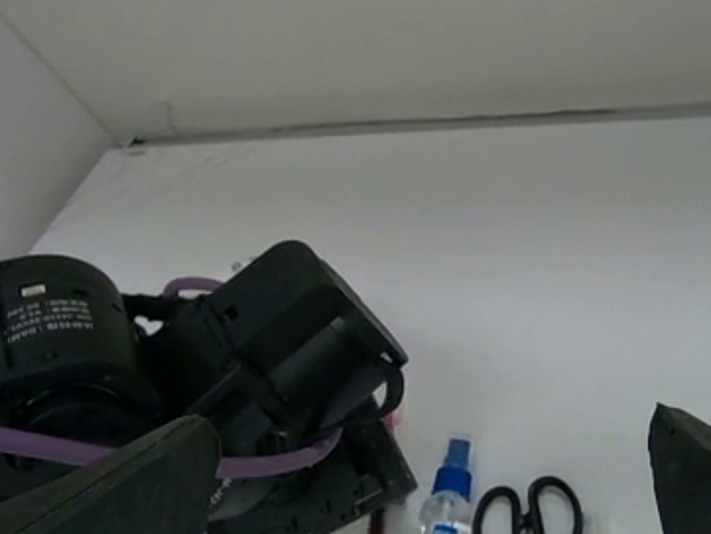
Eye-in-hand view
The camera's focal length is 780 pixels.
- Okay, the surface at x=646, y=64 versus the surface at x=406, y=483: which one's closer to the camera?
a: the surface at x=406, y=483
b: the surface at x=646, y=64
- a
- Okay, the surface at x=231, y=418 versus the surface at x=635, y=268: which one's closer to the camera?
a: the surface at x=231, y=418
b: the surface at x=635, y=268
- a
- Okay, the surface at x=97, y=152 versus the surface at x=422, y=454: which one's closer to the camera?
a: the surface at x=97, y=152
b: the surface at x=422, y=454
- b
